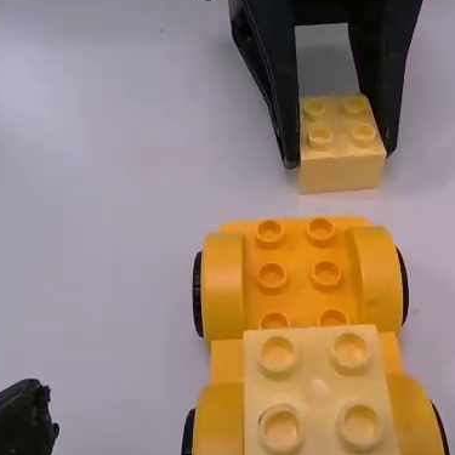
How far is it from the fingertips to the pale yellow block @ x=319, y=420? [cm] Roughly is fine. 1
